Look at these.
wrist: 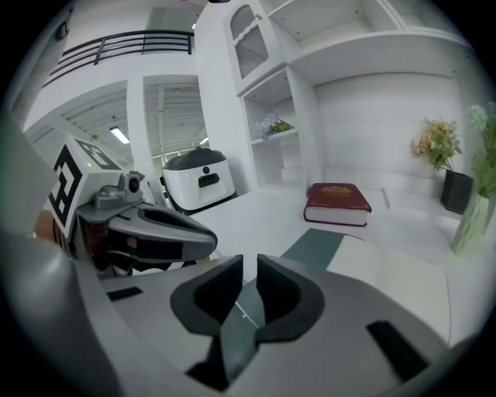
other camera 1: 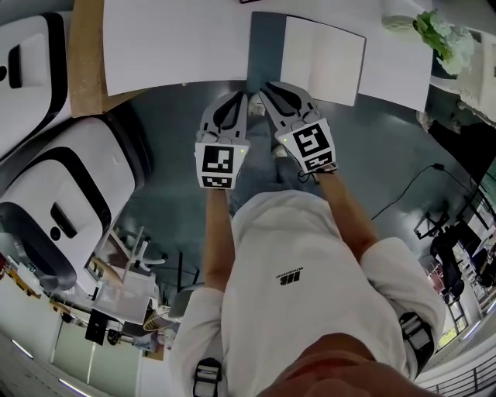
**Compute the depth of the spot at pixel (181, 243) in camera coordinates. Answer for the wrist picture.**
9.2 centimeters

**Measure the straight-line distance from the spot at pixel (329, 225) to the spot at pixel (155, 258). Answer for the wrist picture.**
32.7 centimeters

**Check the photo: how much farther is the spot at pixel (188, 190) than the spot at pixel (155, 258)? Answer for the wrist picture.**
68.4 centimeters

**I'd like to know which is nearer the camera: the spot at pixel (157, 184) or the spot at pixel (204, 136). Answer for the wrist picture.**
the spot at pixel (157, 184)

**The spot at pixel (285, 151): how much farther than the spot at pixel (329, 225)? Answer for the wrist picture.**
43.4 centimeters

